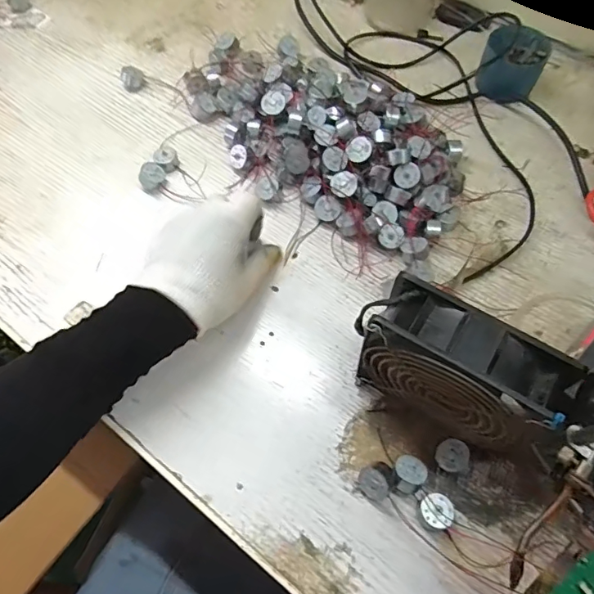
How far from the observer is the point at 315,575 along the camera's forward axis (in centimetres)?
32.8

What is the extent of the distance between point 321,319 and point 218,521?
0.579 ft

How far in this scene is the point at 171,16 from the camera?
1.950 feet

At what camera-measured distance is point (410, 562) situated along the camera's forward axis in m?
0.33

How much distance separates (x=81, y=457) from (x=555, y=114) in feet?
2.00

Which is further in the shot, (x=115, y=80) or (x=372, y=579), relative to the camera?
(x=115, y=80)

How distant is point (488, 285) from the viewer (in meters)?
0.42

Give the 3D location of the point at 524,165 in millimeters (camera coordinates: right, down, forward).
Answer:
(230, -133, 484)

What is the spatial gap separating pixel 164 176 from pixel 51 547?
0.37m

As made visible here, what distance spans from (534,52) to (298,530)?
0.51m

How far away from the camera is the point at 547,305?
41.7cm

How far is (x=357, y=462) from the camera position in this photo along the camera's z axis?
361mm

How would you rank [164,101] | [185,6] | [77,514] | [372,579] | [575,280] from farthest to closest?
[185,6], [164,101], [77,514], [575,280], [372,579]

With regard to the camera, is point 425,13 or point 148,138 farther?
point 425,13

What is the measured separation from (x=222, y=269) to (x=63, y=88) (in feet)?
1.15

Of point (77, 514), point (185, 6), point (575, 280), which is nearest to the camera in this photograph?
point (575, 280)

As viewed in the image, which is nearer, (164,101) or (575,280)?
(575,280)

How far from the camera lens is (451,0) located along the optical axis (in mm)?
578

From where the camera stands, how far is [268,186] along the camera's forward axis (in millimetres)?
458

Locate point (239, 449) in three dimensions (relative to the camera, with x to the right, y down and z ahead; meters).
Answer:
(-0.044, 0.117, 0.368)

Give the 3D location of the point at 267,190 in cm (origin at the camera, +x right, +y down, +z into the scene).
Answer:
(-2.9, -10.2, 45.7)

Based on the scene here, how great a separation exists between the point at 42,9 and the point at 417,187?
0.52 m

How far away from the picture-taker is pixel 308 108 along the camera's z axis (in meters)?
0.48
